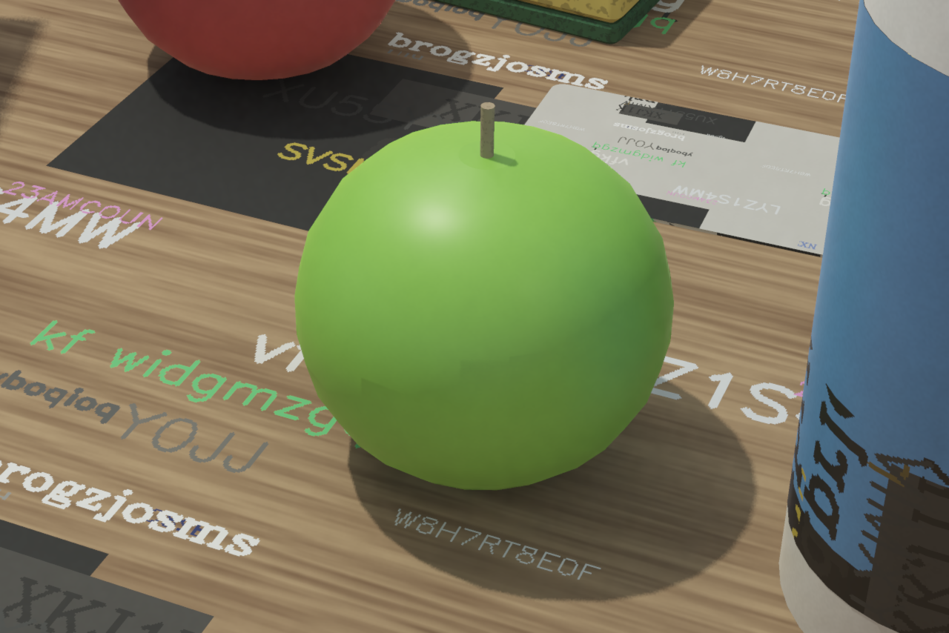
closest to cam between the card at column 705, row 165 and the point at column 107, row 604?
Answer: The point at column 107, row 604.
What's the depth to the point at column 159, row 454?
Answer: 0.377 m.
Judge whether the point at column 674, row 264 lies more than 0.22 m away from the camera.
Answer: Yes.
